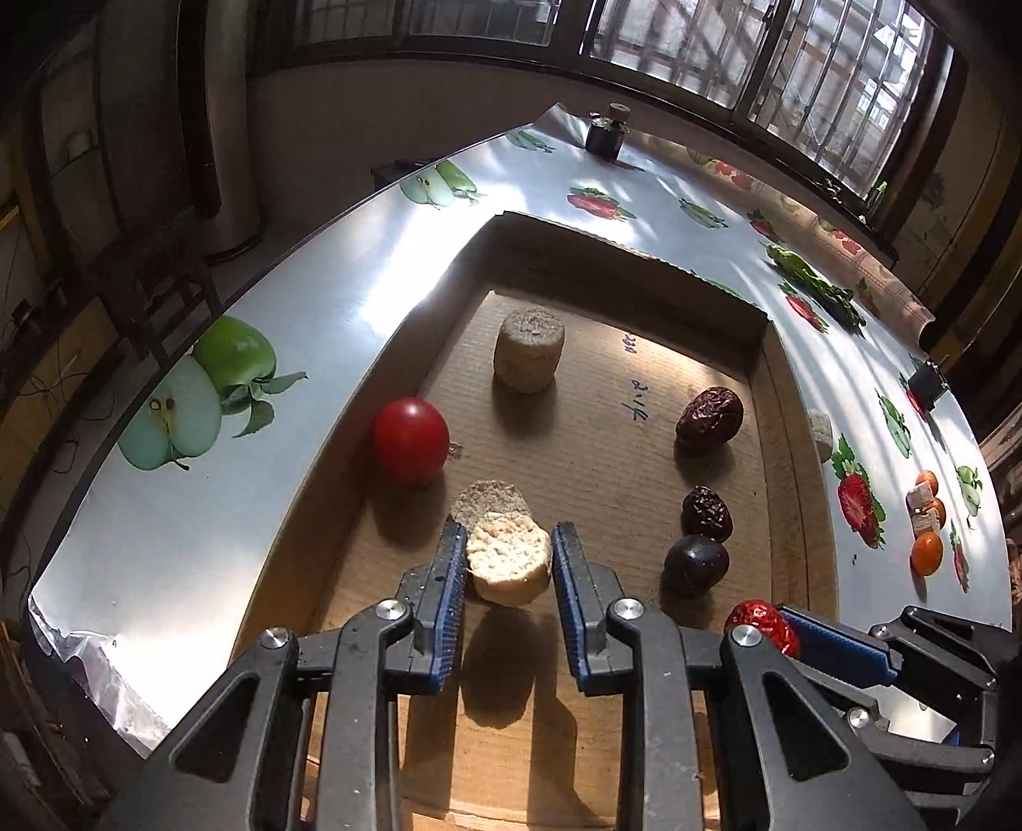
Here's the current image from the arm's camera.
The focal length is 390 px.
(1) How wide does the red tomato @ 411,440 measure in cm? Format: JSON
Solution: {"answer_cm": 2.8}
(2) Find the real distance, not the image one, between the counter @ 307,358 and the shallow cardboard tray @ 793,448. Give it in cm. Format: JSON
Solution: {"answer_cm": 26.2}
(3) Measure longest side of the upright pale cylinder @ 529,350. Give it in cm. Format: JSON
Solution: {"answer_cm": 4.1}
(4) How wide is the upright pale cylinder @ 529,350 from the gripper's point of view in cm? Format: JSON
Solution: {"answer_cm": 2.9}
(5) What is the Euclidean distance between the red tomato @ 411,440 and the upright pale cylinder @ 529,350 in cm? Format: JSON
Solution: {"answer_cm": 6.5}
(6) For the counter @ 307,358 and the red tomato @ 411,440, whose distance to the camera is larger? Format: JSON
Solution: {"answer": "counter"}
